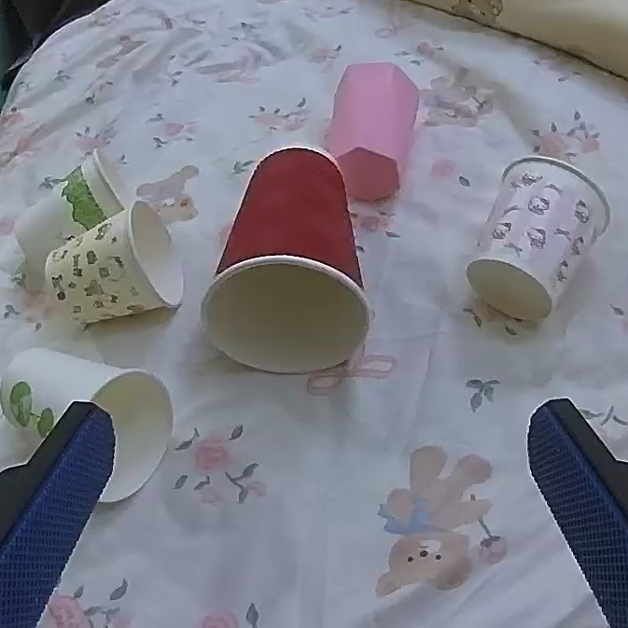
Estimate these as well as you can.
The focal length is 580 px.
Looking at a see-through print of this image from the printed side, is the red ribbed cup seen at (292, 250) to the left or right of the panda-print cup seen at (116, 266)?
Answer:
right
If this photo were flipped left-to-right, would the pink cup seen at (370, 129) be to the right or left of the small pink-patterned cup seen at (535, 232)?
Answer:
right
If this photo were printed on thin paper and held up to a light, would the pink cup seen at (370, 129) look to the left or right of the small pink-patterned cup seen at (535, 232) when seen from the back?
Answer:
right
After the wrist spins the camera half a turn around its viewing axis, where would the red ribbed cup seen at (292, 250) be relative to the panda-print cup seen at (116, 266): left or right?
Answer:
left
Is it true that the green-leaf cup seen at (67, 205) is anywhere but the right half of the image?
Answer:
yes
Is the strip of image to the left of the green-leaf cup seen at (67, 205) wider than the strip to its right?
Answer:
no
